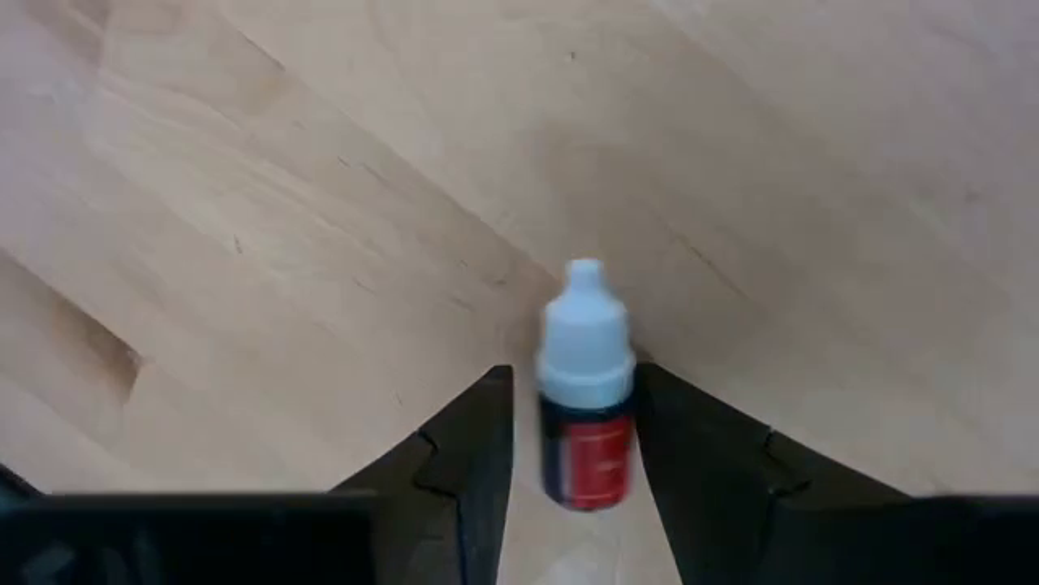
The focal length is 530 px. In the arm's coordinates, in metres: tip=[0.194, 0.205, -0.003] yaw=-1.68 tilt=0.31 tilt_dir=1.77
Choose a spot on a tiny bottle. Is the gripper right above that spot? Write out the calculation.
Tiny bottle: at (580, 411)
Spot straight below the gripper: (572, 383)
Offset right in the picture ≈ 0.005 m
Offset up in the picture ≈ 0.005 m, after correcting for the viewing angle (in raw pixels, the point is below the landing spot)
Picture right, in the arm's axes = (cos(yaw), sin(yaw)) = (cos(-1.68), sin(-1.68)) = (-0.109, -0.994)
Picture up, in the arm's axes = (-sin(yaw), cos(yaw)) = (0.994, -0.109)
Move = offset right × picture right + offset up × picture up = 0.005 × (-0.109, -0.994) + 0.005 × (0.994, -0.109) = (0.004, -0.006) m
Target = tip + move = (0.194, 0.205) + (0.004, -0.006) = (0.198, 0.199) m
Distance to move = √(0.004² + (-0.006)²) = 0.007 m
Lined up (within 0.02 m)? 0.007 < 0.02, so yes
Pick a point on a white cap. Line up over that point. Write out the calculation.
White cap: at (580, 332)
Spot straight below the gripper: (572, 383)
Offset right in the picture ≈ 0.003 m
Offset up in the picture ≈ 0.018 m
Picture right, in the arm's axes = (cos(yaw), sin(yaw)) = (cos(-1.68), sin(-1.68)) = (-0.109, -0.994)
Picture up, in the arm's axes = (-sin(yaw), cos(yaw)) = (0.994, -0.109)
Move = offset right × picture right + offset up × picture up = 0.003 × (-0.109, -0.994) + 0.018 × (0.994, -0.109) = (0.018, -0.005) m
Target = tip + move = (0.194, 0.205) + (0.018, -0.005) = (0.212, 0.200) m
Distance to move = √(0.018² + (-0.005)²) = 0.019 m
Lined up before the move (within 0.02 m)? 0.019 < 0.02, so yes
